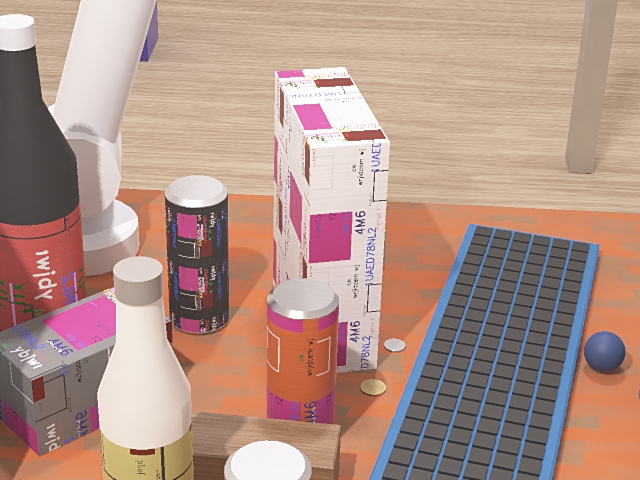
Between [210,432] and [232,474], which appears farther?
[210,432]

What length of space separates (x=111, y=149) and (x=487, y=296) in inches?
14.37

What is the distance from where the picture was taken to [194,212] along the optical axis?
3.533 feet

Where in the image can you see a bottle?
(144, 385)

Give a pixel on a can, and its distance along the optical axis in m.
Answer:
(302, 351), 0.948 m

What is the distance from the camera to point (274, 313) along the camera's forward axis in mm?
943

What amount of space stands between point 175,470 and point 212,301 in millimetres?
295

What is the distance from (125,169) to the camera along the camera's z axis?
329.6 cm

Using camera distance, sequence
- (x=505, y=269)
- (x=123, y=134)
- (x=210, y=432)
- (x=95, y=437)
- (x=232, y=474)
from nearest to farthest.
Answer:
(x=232, y=474) < (x=210, y=432) < (x=95, y=437) < (x=505, y=269) < (x=123, y=134)

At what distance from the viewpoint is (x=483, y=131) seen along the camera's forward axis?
3.546 m

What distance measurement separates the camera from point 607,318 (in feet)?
3.880

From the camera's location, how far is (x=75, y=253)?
3.410 feet

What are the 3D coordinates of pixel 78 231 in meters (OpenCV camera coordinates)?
(-0.192, -0.007, 1.038)

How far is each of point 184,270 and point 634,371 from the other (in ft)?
1.291

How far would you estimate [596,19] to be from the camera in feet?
10.270

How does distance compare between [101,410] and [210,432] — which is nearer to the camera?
[101,410]

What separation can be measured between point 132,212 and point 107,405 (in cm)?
45.8

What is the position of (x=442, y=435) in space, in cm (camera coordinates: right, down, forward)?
(9.4, 15.1, 100.3)

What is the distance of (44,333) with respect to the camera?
1.010 meters
